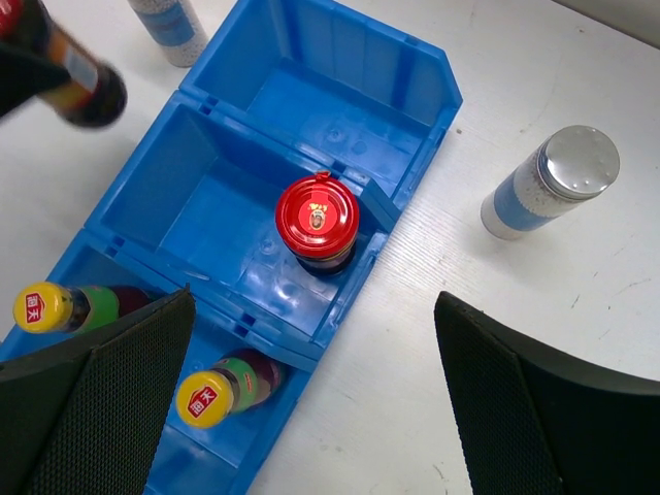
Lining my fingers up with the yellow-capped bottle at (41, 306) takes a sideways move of 0.18m left.
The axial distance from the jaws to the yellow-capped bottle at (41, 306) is 0.05m.
